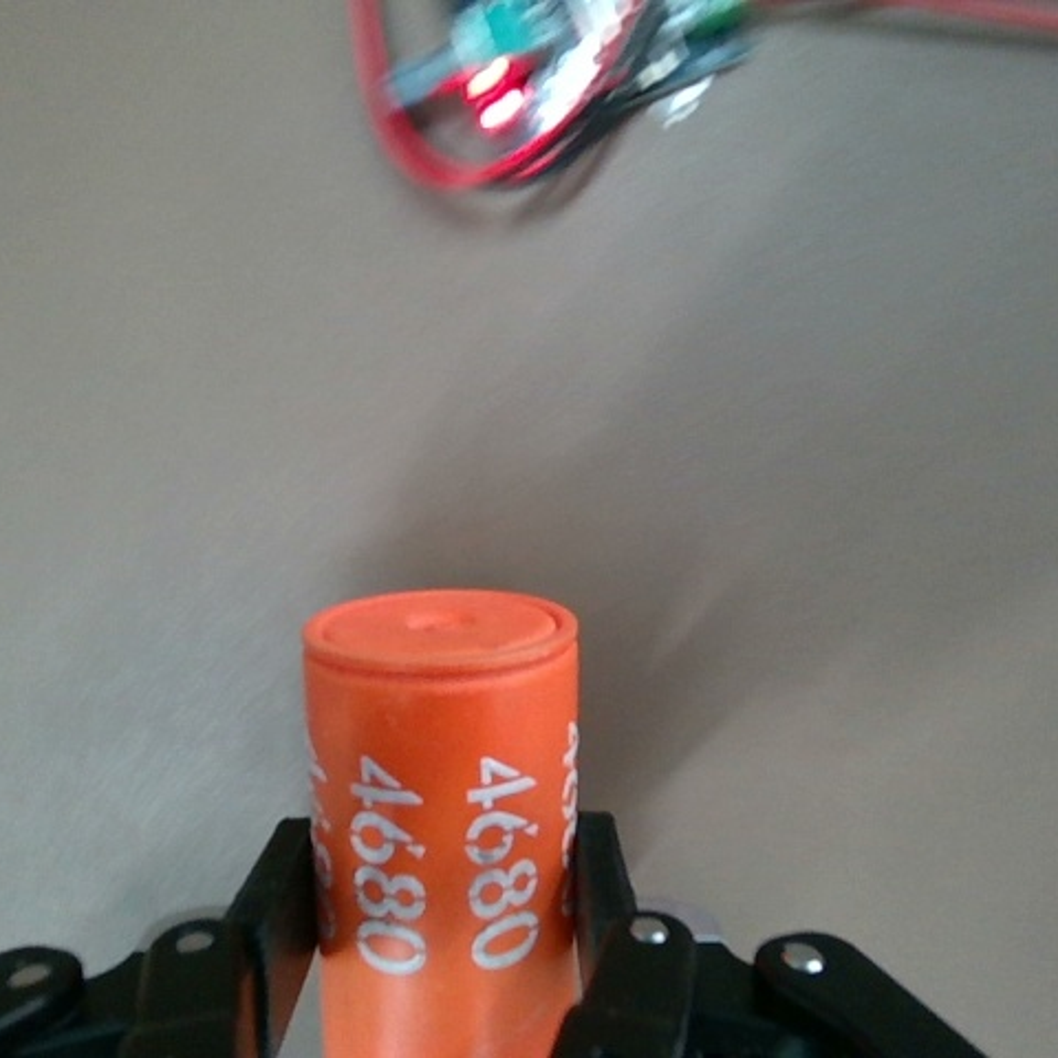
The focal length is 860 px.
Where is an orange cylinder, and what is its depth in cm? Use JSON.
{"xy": [441, 693], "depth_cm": 12.1}
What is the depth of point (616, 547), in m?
0.174
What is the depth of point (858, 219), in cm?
16.2
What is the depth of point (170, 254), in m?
0.166
